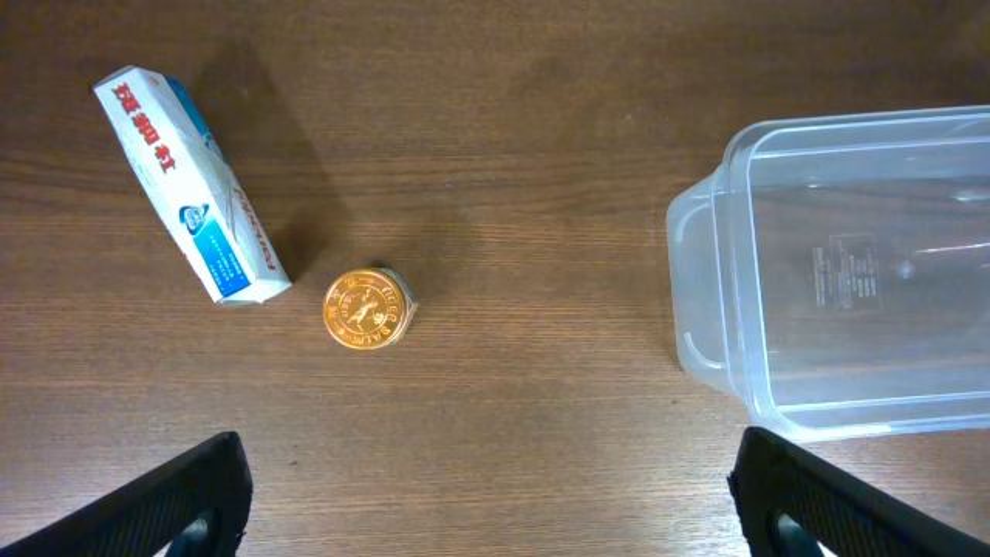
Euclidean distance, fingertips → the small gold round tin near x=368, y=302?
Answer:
About 15.6 cm
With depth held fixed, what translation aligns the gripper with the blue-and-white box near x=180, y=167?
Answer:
Left: 15.3 cm and up: 1.5 cm
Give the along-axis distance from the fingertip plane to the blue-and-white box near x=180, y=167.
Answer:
About 16.9 cm
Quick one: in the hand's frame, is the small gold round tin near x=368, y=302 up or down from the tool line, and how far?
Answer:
Down: 4.2 cm
